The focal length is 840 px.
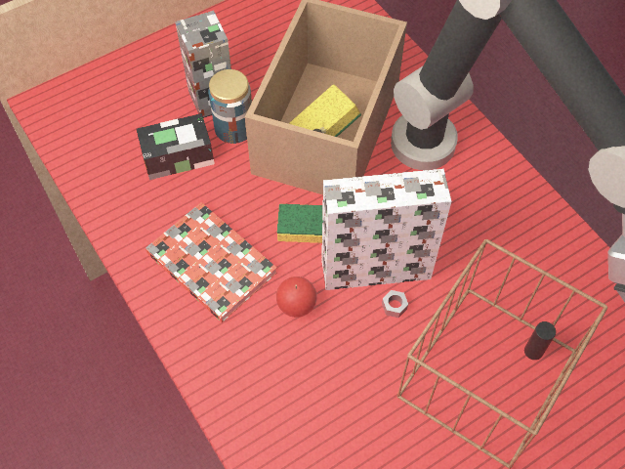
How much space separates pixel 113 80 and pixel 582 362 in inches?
40.64

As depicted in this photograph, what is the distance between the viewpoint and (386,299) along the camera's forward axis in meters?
1.418

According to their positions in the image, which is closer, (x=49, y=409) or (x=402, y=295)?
(x=402, y=295)

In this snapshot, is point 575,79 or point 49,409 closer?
point 575,79

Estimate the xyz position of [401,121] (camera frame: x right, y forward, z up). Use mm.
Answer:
(169, 1589, 213)

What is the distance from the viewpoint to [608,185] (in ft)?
3.962

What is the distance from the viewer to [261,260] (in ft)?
4.775

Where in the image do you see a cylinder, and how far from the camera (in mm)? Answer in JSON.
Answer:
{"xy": [539, 340], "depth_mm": 1321}

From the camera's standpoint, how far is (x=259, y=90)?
4.769 feet

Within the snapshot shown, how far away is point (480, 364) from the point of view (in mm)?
1380

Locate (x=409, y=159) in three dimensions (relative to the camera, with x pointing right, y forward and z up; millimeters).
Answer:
(179, 1556, 138)

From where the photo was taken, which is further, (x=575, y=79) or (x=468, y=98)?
(x=468, y=98)

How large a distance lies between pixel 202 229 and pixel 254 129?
199 mm

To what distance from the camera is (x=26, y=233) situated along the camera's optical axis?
7.877 feet

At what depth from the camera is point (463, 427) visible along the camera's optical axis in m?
1.327

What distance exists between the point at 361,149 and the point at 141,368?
1043 millimetres

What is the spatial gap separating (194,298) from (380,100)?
475 mm

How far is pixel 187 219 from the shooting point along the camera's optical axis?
1497mm
